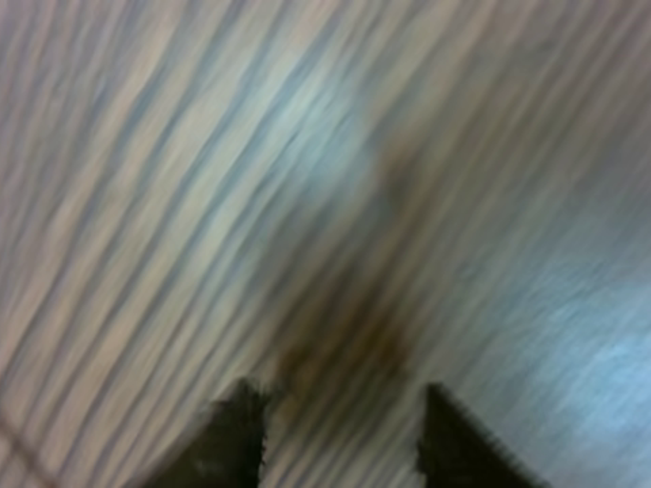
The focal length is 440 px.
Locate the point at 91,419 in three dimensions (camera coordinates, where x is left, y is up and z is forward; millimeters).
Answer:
(66, -50, 128)

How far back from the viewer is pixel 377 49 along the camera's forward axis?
0.320 ft

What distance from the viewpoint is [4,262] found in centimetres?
12.3

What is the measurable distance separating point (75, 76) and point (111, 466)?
10.8 centimetres

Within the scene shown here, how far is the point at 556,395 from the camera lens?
0.105 metres

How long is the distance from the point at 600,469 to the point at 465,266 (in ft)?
0.207

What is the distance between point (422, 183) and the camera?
10.1 cm

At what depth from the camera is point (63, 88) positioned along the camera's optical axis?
0.365 ft

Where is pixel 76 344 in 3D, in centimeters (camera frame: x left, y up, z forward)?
(6.8, -2.8, 12.5)

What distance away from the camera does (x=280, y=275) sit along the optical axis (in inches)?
4.38

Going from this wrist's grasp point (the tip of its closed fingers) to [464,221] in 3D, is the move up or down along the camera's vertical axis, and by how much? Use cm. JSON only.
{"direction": "up", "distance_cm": 4.0}

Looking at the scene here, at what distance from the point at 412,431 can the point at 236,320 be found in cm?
5.4

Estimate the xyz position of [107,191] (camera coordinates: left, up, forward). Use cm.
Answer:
(5.5, 1.3, 11.4)

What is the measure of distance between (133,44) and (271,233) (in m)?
0.056

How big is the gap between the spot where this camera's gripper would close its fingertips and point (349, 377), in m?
0.018

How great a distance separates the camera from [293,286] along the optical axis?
11.1 centimetres

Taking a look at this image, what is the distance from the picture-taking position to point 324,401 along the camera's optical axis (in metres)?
0.116

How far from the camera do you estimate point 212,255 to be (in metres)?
0.113

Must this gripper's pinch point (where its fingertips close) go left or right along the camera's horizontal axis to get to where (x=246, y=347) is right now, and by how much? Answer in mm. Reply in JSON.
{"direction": "left", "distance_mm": 26}

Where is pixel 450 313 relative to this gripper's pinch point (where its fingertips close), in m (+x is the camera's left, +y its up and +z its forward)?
(-0.025, 0.017, 0.011)

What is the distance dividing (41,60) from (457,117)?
10.2 centimetres

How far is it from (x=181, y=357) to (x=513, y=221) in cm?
9.2
